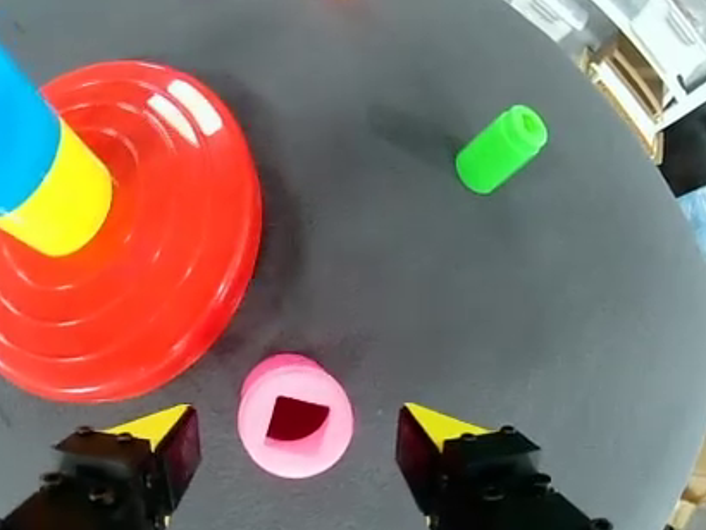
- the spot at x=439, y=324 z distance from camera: 16.9 centimeters
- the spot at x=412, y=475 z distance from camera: 9.0 centimeters
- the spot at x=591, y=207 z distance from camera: 21.2 centimeters
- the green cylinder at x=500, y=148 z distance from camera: 15.9 centimeters
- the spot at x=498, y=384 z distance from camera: 17.1 centimeters
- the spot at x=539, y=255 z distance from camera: 19.1 centimeters
